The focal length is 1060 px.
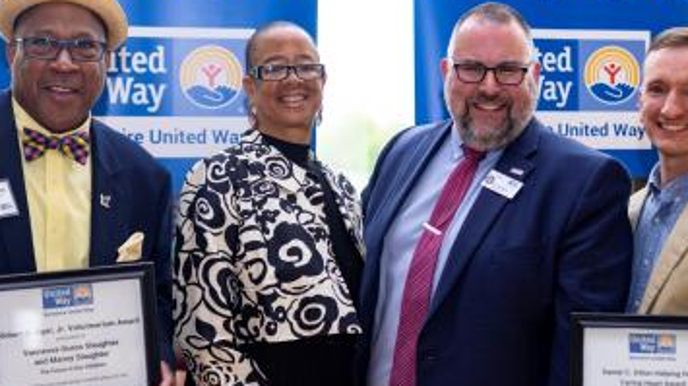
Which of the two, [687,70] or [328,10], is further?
[328,10]

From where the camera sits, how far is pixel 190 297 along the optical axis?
2.35 m

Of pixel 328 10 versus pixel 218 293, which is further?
pixel 328 10

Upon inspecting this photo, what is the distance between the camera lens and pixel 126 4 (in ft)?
12.0

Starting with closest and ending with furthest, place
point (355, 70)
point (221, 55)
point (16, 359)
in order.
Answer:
point (16, 359), point (221, 55), point (355, 70)

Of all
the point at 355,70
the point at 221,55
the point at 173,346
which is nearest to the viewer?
the point at 173,346

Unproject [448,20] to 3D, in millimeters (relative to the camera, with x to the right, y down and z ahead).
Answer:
(376, -619, 3820)

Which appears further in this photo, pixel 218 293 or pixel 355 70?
pixel 355 70

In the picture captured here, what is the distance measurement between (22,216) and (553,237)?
1123 mm

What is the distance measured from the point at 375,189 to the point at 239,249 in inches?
20.2

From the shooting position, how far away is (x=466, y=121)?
2477mm

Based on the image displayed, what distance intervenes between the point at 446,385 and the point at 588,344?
343 millimetres

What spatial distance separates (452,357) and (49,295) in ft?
2.81

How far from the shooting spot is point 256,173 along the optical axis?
2402mm

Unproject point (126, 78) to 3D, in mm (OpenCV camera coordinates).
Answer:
(-746, -393, 3661)

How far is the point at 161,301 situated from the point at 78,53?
0.59 m

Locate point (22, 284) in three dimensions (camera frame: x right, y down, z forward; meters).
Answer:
(-0.61, 0.17, 2.02)

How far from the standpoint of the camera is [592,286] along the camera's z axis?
7.30 ft

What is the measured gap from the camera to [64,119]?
2351mm

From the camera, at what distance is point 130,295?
2.12 metres

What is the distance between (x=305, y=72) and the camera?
2487 millimetres

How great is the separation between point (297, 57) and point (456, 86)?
0.38 metres

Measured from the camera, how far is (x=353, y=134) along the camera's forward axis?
5.27 metres
